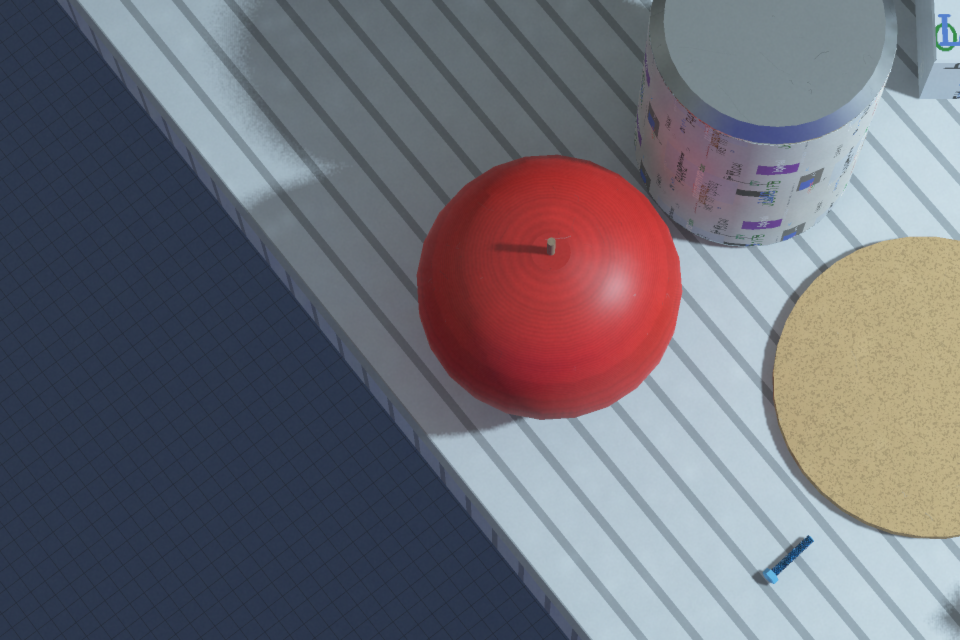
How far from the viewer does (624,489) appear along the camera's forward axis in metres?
0.90

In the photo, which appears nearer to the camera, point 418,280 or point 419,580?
point 418,280

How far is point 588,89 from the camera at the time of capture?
934mm

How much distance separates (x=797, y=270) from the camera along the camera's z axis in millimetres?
916

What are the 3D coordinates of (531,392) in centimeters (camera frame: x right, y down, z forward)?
(1.6, 2.2, 85.0)

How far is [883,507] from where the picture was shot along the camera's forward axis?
89.0cm

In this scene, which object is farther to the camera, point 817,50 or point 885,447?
point 885,447

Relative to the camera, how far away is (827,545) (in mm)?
891

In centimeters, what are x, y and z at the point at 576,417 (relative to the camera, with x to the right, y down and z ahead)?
(3.1, 3.2, 90.3)

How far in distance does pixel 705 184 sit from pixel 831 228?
0.07m

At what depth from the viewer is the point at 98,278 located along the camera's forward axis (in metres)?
1.76

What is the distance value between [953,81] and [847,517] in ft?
0.49

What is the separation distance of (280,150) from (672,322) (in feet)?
0.51

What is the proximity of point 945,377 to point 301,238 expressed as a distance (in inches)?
8.53

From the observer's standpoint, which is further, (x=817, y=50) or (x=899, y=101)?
(x=899, y=101)

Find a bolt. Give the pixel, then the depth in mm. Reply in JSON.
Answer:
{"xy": [787, 560], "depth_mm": 886}

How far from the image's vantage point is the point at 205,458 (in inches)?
67.90

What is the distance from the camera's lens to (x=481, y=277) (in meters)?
0.84
